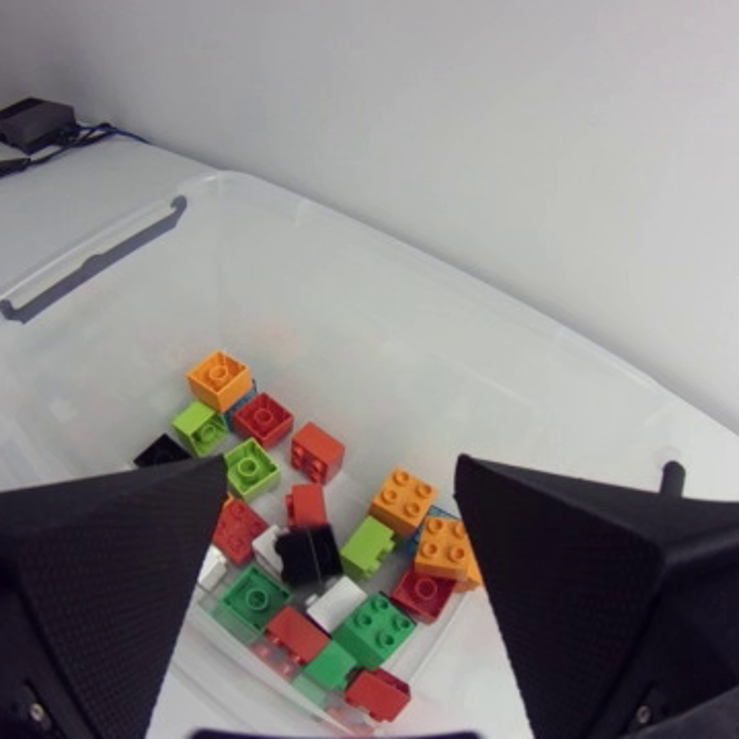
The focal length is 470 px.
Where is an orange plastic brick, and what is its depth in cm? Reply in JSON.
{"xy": [403, 499], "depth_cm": 26.8}
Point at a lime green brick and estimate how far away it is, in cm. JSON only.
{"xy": [253, 471], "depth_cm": 30.2}
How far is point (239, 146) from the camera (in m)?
0.596
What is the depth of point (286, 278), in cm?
26.3
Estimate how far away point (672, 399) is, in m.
0.403
